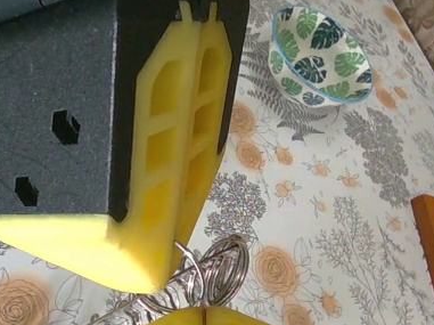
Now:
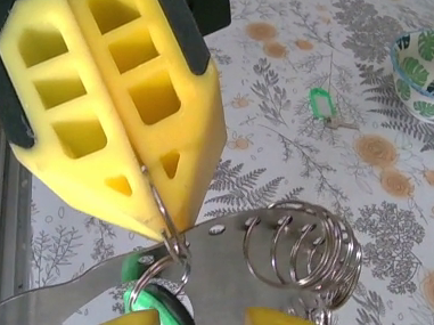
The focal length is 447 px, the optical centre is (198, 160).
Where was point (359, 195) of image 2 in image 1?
hidden
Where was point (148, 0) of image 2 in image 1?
moved
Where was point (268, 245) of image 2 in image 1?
moved
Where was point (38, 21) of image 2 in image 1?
moved
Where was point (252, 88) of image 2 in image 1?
hidden
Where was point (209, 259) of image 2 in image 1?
moved
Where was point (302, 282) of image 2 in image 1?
moved
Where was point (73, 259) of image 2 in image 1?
out of view
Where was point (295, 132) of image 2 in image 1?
hidden
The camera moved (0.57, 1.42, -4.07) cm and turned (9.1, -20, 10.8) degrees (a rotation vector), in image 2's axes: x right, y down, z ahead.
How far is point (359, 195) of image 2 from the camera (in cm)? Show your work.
In image 1: hidden, so can't triangulate
Estimated depth ≈ 39.3 cm
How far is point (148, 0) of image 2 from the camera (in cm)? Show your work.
In image 1: it moved, so can't triangulate
Estimated depth ≈ 10.4 cm
